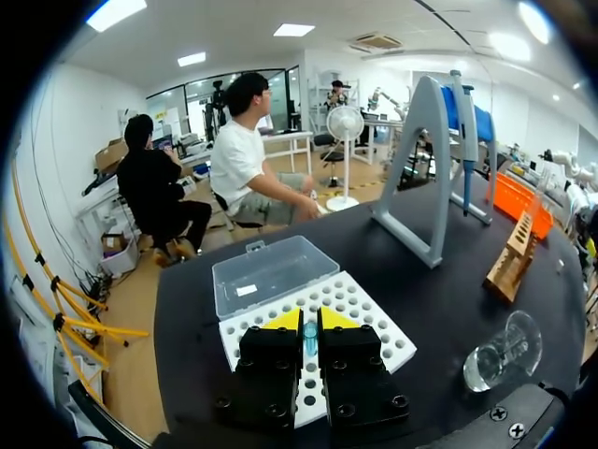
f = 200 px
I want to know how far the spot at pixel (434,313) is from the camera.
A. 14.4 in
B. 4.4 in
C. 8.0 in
C
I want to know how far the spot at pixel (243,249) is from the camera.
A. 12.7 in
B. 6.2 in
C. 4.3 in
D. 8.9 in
A
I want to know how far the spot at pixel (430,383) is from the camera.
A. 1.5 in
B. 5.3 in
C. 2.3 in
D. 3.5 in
B
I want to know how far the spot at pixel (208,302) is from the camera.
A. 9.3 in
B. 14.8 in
A
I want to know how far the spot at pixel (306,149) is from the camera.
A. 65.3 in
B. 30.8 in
A
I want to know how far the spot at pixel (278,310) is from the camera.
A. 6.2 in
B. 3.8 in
A
